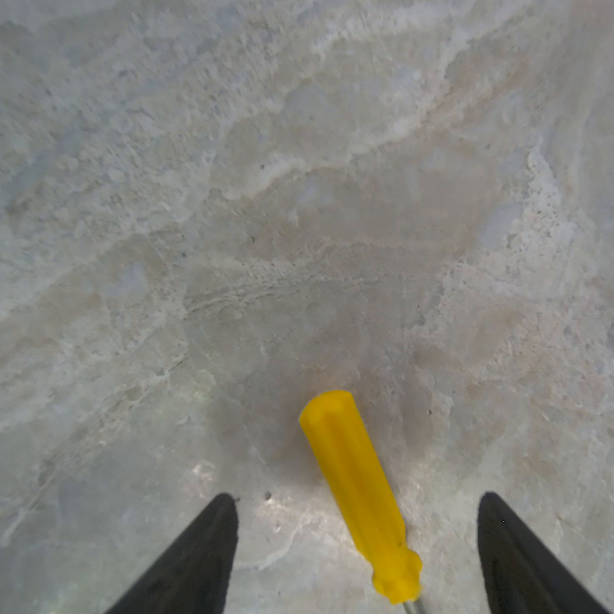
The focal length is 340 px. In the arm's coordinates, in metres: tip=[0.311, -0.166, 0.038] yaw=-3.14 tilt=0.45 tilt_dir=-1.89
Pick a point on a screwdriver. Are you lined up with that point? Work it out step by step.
Screwdriver: at (332, 425)
Where the gripper would land: (350, 489)
Gap right in the picture ≈ -0.005 m
Gap up in the picture ≈ 0.019 m
Picture right, in the arm's axes = (cos(yaw), sin(yaw)) = (cos(-3.14), sin(-3.14)) = (-1.000, -0.002)
Picture up, in the arm's axes = (-sin(yaw), cos(yaw)) = (0.002, -1.000)
Move = gap right × picture right + gap up × picture up = -0.005 × (-1.000, -0.002) + 0.019 × (0.002, -1.000) = (0.005, -0.019) m
Goal = tip + move = (0.311, -0.166) + (0.005, -0.019) = (0.316, -0.185) m
Length of the move = √(0.005² + (-0.019)²) = 0.01965 m
Lined up (within 0.02 m)? 0.01965 < 0.02, so yes
